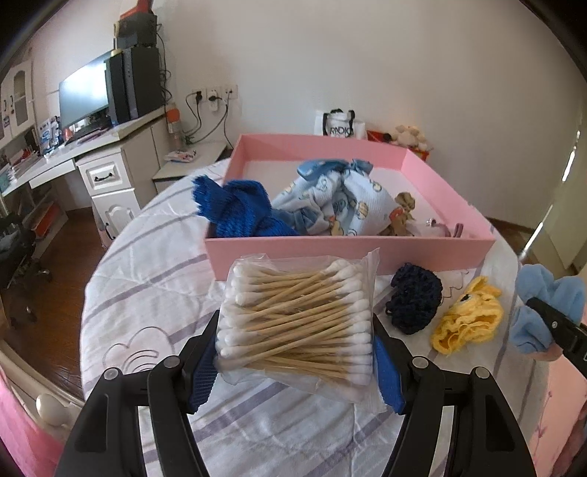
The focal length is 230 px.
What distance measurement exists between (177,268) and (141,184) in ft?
3.092

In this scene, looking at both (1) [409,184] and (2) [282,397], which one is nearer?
(2) [282,397]

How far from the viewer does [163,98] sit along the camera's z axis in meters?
0.988

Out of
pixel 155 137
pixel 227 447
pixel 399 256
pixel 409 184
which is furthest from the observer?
pixel 155 137

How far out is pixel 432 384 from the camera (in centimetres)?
5.9

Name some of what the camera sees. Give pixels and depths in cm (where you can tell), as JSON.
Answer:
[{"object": "blue knit cloth", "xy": [238, 209], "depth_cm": 18.9}, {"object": "pink box", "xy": [349, 253]}, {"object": "monitor", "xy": [83, 94]}, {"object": "printed baby cloth", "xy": [346, 205], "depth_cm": 21.3}]

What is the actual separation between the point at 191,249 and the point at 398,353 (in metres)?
0.215

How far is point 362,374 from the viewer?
0.313 feet

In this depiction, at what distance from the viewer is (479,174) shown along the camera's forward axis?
1424mm

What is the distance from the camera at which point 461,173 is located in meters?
1.439

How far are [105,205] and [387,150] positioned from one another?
1185mm

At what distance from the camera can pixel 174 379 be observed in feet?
0.215

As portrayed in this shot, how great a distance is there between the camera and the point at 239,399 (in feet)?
0.418

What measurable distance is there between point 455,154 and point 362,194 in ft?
5.588

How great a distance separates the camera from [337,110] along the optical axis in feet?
3.654

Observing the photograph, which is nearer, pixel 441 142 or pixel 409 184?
pixel 409 184

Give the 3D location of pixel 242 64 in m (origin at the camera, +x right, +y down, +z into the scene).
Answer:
(-0.274, -0.950, 0.980)

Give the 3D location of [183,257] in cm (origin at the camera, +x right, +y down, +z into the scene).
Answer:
(-11.3, 1.8, 22.0)
